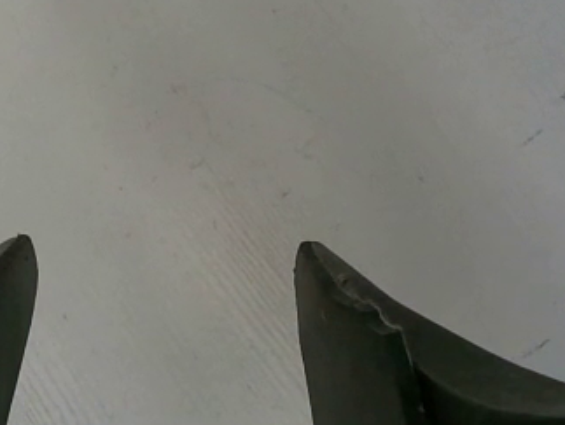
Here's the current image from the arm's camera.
- The surface at (408, 410) further away than the surface at (168, 4)?
1) Yes 2) No
- 2)
- From where this photo was taken, how far away is the surface at (310, 221)?
1) 13.6 inches 2) 9.0 inches 3) 5.9 inches
- 1)
- Is the surface at (100, 121) less than 32 inches away from where the picture was taken?
1) No 2) Yes
- 2)
- Give me the range from the camera to the surface at (216, 55).
1) 13.8 inches 2) 4.3 inches 3) 2.4 inches 4) 7.7 inches
- 1)
